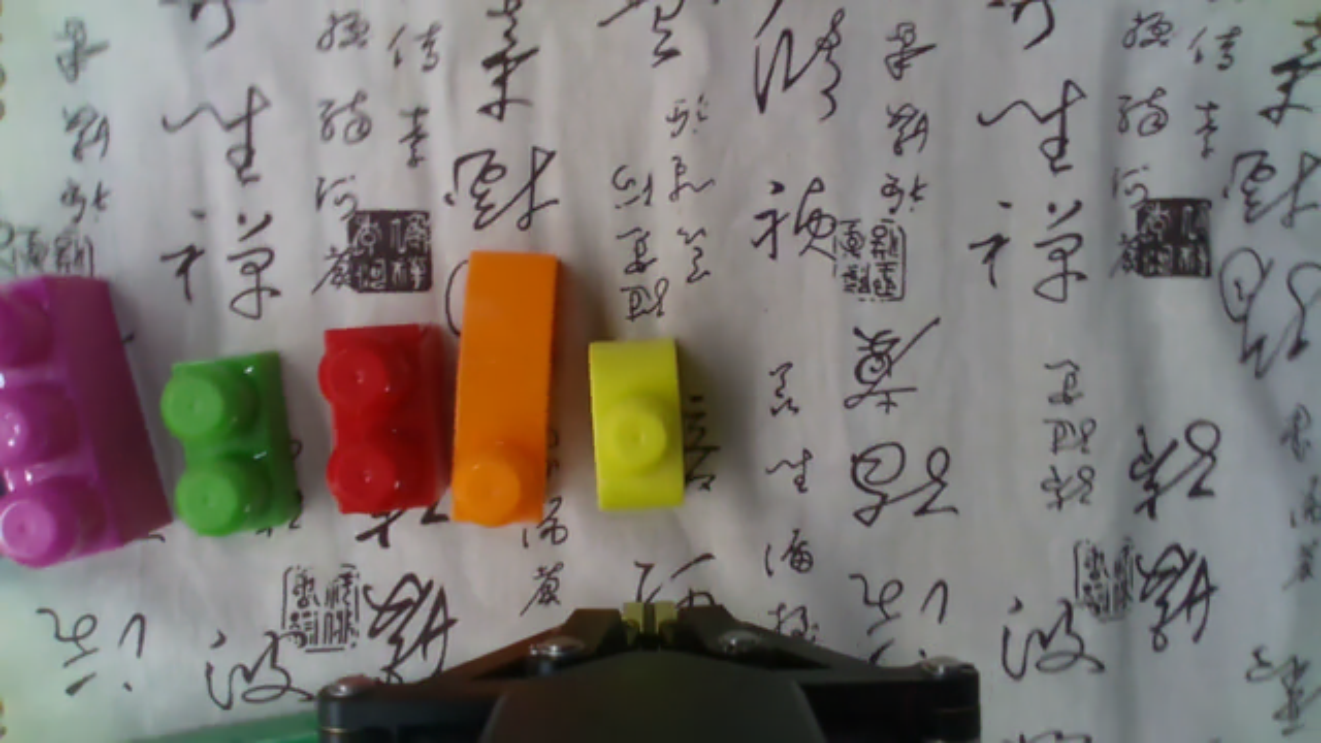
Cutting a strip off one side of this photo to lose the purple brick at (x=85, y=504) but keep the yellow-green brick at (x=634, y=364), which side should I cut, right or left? Left
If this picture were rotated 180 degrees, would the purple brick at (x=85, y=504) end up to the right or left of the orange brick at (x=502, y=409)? Right
